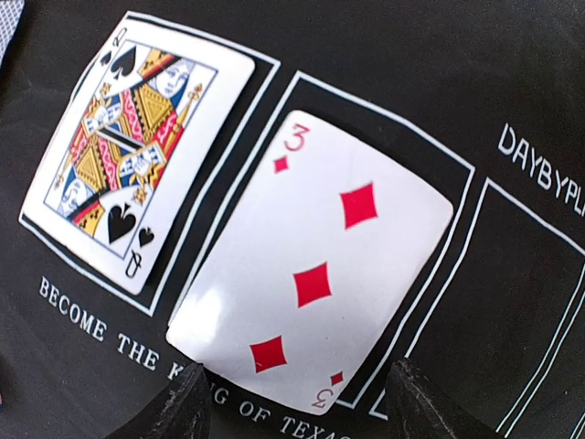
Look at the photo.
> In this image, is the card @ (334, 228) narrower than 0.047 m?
No
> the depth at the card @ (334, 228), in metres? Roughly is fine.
About 0.09 m
